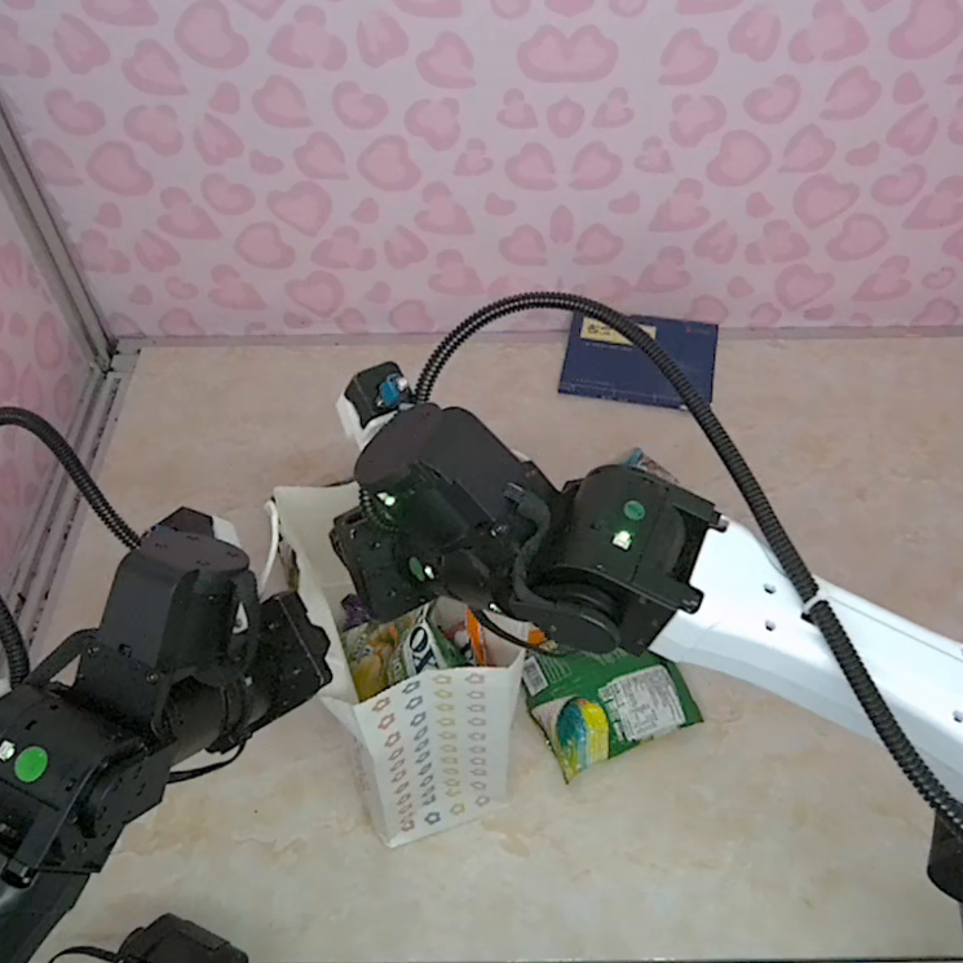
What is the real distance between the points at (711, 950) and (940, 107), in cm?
85.3
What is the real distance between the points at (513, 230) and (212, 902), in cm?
75.5
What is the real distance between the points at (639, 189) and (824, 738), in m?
0.613
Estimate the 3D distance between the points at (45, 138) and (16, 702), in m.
0.770
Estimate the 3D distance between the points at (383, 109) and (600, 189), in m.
0.258
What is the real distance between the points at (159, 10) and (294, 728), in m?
0.702
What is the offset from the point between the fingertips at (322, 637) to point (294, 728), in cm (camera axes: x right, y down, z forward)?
-0.5, 4.4, -6.8
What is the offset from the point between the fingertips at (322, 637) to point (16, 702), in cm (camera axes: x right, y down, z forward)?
-9.8, -2.4, -24.3
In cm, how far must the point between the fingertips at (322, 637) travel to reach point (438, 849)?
26.4
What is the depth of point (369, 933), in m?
0.798
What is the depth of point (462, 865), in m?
0.832
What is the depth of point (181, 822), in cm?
85.4
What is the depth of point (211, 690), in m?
0.538
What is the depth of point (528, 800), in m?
0.863
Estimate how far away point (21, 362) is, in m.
1.097
